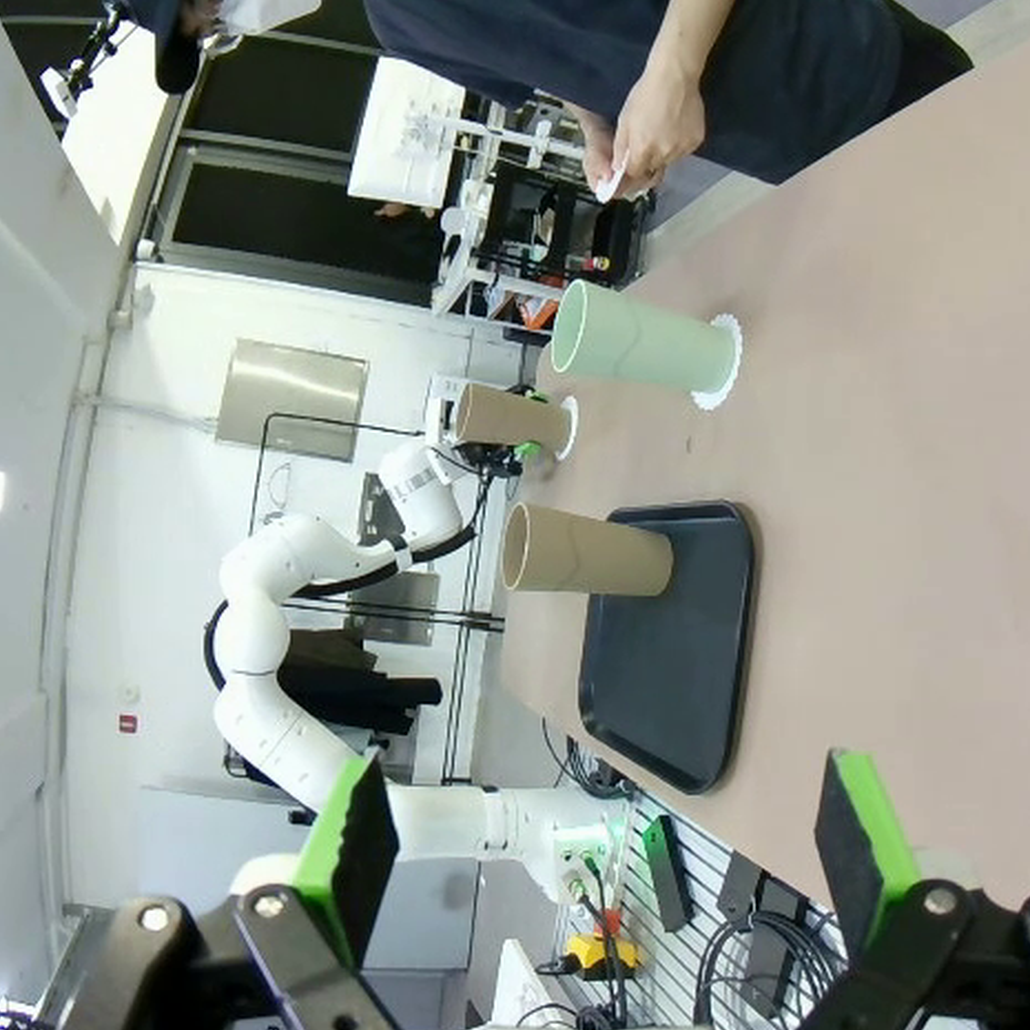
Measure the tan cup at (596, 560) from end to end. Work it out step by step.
Real size ≈ 17.0 cm
Opposite edges: (504, 544), (670, 574)
Size in the image = sqrt((670 - 504)^2 + (574 - 544)^2) = 169 px
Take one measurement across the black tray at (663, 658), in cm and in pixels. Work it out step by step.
Real size ≈ 26.6 cm
Opposite edges: (650, 769), (682, 505)
Size in the image = sqrt((682 - 650)^2 + (769 - 505)^2) = 266 px
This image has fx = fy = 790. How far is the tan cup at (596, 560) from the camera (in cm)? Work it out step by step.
Depth = focal length * real size / size in the image = 790 * 17.0 / 169 = 79.5 cm
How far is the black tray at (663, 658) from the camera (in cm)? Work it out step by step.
Depth = focal length * real size / size in the image = 790 * 26.6 / 266 = 79.0 cm
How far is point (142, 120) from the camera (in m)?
3.69
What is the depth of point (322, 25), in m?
4.31
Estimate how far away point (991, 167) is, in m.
0.43
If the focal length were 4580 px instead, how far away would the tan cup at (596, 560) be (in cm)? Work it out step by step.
Depth = focal length * real size / size in the image = 4580 * 17.0 / 169 = 460.7 cm
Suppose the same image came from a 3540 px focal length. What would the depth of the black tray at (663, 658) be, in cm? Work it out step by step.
Depth = focal length * real size / size in the image = 3540 * 26.6 / 266 = 354.0 cm
